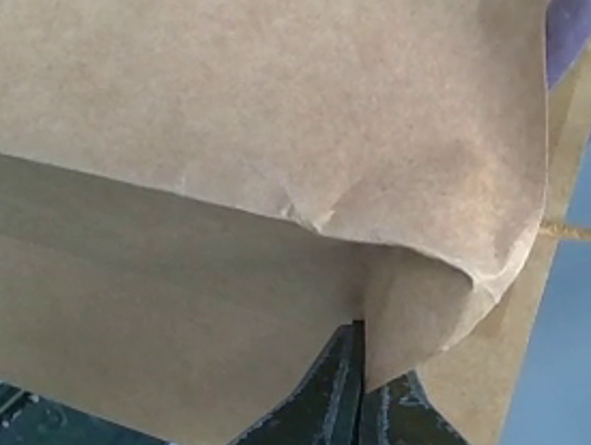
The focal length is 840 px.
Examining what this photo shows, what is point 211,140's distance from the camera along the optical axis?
5.02 inches

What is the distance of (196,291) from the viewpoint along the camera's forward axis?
149mm

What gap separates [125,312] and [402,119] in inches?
2.78

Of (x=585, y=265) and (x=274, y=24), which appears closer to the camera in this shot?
(x=274, y=24)

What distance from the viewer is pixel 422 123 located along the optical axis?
123 mm

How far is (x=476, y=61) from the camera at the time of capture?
12.6 centimetres

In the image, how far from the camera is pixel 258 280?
0.138 meters

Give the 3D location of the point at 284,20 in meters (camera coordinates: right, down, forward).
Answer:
(-0.001, -0.031, 0.133)

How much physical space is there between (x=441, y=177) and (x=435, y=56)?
21 millimetres

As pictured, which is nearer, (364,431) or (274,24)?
(364,431)

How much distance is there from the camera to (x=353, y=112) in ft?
0.408

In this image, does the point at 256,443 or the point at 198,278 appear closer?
the point at 256,443

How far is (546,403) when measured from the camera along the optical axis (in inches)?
22.68

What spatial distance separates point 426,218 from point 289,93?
1.17 inches

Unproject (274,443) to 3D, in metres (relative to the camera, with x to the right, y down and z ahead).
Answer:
(-0.002, 0.024, 0.092)

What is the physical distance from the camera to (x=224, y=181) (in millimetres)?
125

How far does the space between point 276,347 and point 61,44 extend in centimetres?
6.1

